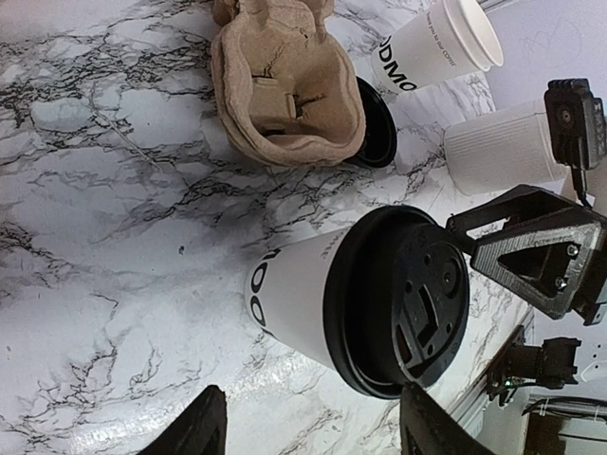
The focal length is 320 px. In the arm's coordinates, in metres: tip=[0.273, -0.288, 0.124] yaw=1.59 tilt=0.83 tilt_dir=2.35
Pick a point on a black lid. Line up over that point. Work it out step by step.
Black lid: pixel (376, 154)
Where the gripper would land: (197, 336)
Offset right in the image ≈ 0.156 m
Offset up in the image ≈ 0.144 m
Image right, in the arm's axes = (cos(yaw), sin(yaw)) = (cos(1.59), sin(1.59)) = (-0.019, 1.000)
Image up, in the arm's axes = (-sin(yaw), cos(yaw)) = (-1.000, -0.019)
Move = offset right × image right + offset up × image up = 0.156 × (-0.019, 1.000) + 0.144 × (-1.000, -0.019) = (-0.147, 0.153) m
Goal = tip + move = (0.273, -0.288) + (-0.147, 0.153) = (0.126, -0.135) m
Distance to move = √((-0.147)² + 0.153²) = 0.212 m
Already lined up (within 0.02 m)? 0.212 ≥ 0.02, so no
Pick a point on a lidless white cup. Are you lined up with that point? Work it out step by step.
Lidless white cup: pixel (450, 42)
Where the gripper would land: (197, 336)
Offset right in the image ≈ 0.176 m
Offset up in the image ≈ 0.238 m
Image right, in the arm's axes = (cos(yaw), sin(yaw)) = (cos(1.59), sin(1.59)) = (-0.019, 1.000)
Image up, in the arm's axes = (-sin(yaw), cos(yaw)) = (-1.000, -0.019)
Move = offset right × image right + offset up × image up = 0.176 × (-0.019, 1.000) + 0.238 × (-1.000, -0.019) = (-0.241, 0.171) m
Goal = tip + move = (0.273, -0.288) + (-0.241, 0.171) = (0.032, -0.117) m
Distance to move = √((-0.241)² + 0.171²) = 0.296 m
Lined up (within 0.02 m)? 0.296 ≥ 0.02, so no
